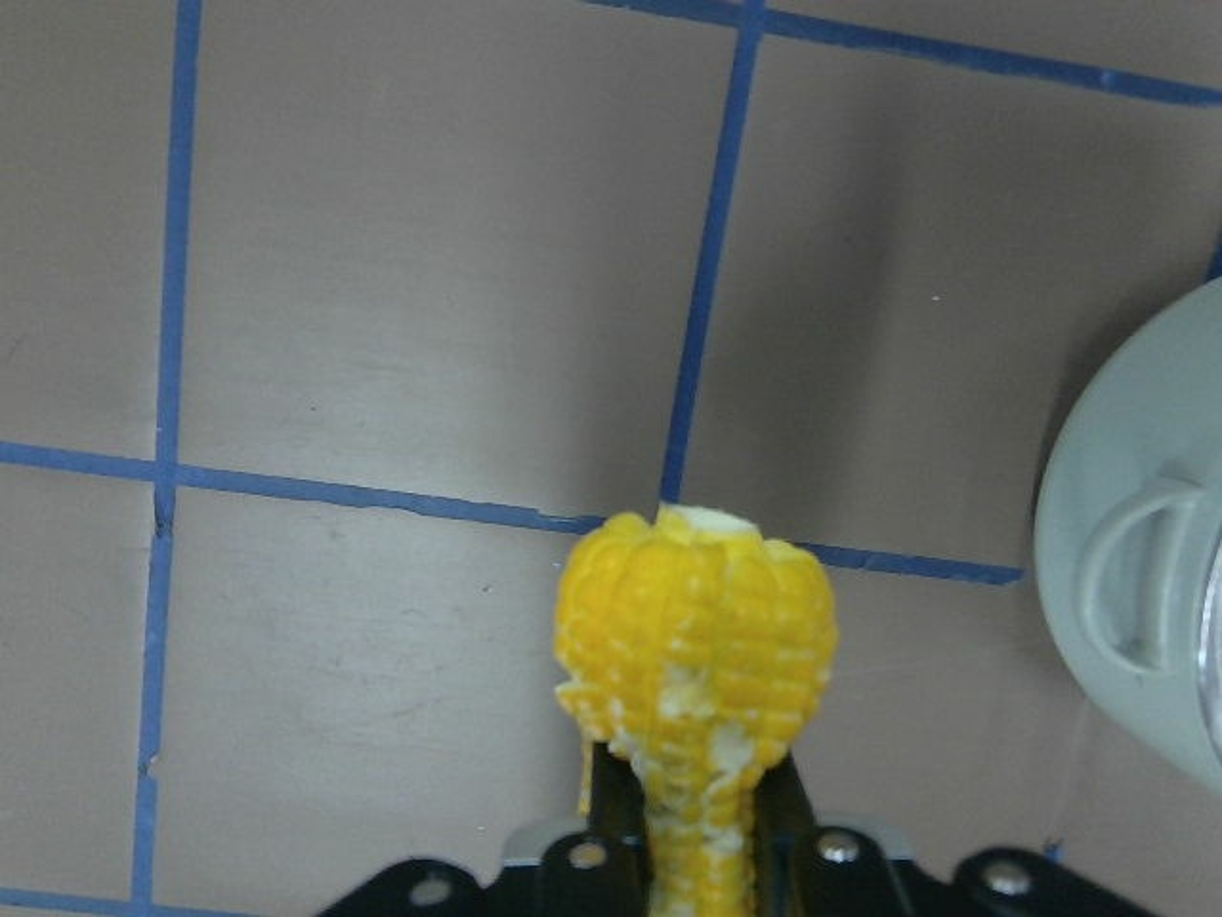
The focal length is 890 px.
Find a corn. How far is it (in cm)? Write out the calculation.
Position in the image: (694, 621)
Edges: (568, 711), (814, 711)
Size in the image = 814 - 568 = 246 px
Real size: about 3.9 cm
Distance = focal length * real size / size in the image = 890 * 3.9 / 246 = 14.1 cm
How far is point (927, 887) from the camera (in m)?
0.104
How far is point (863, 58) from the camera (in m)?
0.410
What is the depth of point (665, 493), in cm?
44.5
